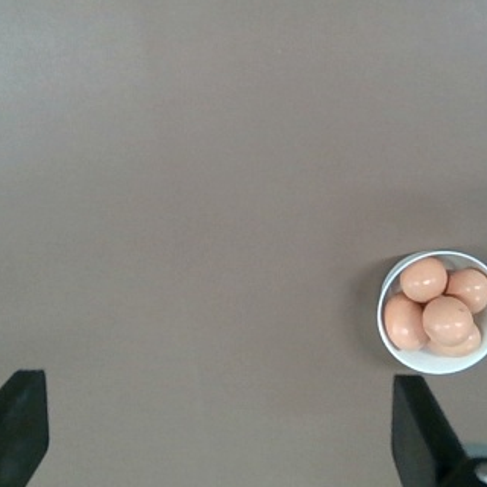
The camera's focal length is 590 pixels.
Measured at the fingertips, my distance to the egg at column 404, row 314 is 0.406 m.
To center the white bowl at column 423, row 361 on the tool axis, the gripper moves 0.163 m to the right and 0.159 m down.
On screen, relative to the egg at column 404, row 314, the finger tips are lower.
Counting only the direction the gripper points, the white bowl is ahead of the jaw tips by 0.364 m.
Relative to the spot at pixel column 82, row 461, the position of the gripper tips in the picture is higher.
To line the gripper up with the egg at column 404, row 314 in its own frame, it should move 0.142 m to the right and 0.113 m down.
